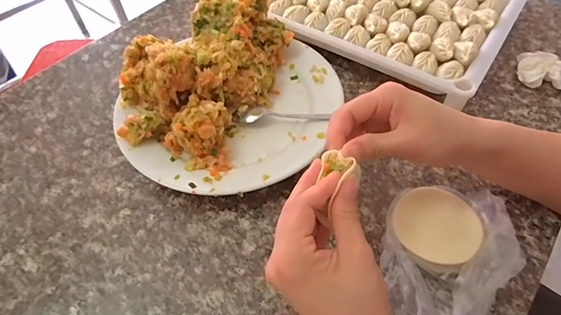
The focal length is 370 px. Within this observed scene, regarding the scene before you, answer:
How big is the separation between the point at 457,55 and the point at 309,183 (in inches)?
10.70

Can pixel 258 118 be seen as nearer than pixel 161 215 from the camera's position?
No

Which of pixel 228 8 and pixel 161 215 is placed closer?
pixel 161 215

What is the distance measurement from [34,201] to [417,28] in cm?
47.2

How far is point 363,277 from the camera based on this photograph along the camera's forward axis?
0.763ft

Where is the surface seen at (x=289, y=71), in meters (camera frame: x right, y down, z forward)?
(0.012, -0.106, 0.463)

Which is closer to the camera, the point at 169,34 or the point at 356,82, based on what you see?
the point at 356,82

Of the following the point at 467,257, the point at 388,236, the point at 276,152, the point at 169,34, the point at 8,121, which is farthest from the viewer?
the point at 169,34

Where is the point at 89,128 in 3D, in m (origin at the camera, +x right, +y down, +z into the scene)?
(-0.220, -0.033, 0.438)

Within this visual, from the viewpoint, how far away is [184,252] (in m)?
0.342

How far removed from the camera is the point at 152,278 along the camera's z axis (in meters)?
0.329

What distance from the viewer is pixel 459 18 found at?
0.465 metres

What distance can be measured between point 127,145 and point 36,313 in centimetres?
16.4

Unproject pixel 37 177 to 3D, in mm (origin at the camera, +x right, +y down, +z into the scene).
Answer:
(-254, 21, 398)

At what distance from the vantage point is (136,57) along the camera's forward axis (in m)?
0.411

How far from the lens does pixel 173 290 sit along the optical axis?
321 mm

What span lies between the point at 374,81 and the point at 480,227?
219 mm

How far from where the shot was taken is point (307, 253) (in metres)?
0.226

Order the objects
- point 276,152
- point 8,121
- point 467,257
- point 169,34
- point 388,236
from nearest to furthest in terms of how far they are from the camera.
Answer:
point 467,257 < point 388,236 < point 276,152 < point 8,121 < point 169,34

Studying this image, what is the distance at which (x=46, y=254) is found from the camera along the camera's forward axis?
0.345 metres

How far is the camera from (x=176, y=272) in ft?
1.084

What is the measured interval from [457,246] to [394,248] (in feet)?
0.169

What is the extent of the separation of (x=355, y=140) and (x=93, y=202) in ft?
0.878
